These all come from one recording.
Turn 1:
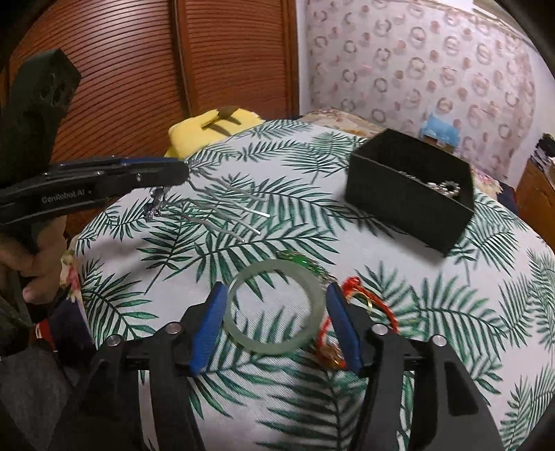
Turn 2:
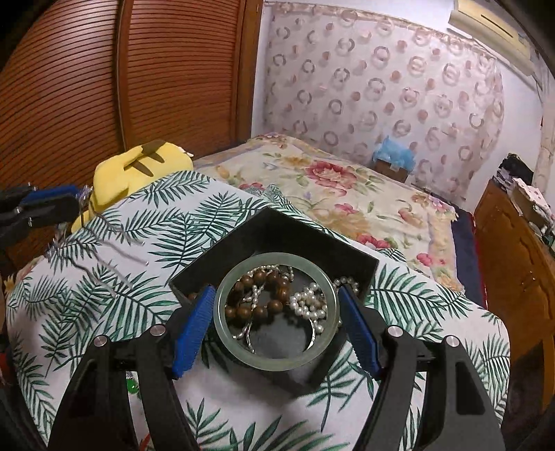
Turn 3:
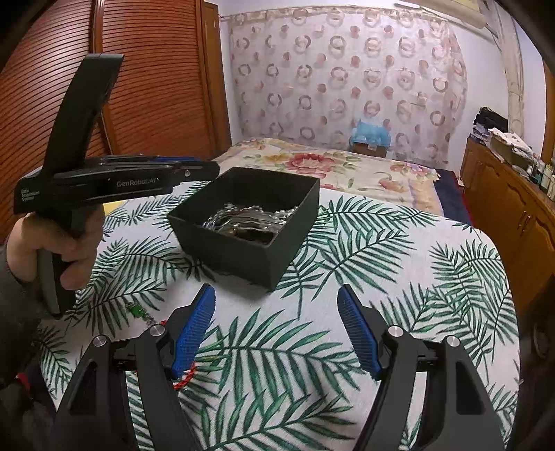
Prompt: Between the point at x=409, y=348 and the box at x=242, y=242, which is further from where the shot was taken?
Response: box at x=242, y=242

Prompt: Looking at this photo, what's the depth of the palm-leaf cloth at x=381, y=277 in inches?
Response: 7.6

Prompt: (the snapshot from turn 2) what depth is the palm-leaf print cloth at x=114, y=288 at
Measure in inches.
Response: 7.4

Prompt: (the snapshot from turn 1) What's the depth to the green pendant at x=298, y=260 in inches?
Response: 6.7

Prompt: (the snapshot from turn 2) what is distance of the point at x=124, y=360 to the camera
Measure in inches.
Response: 2.2

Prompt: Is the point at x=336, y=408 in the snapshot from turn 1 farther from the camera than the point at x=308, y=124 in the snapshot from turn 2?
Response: No.

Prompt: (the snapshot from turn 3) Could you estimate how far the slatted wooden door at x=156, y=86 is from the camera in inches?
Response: 29.9

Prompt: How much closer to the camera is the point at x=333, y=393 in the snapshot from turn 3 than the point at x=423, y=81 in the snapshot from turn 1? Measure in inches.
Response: 40.7

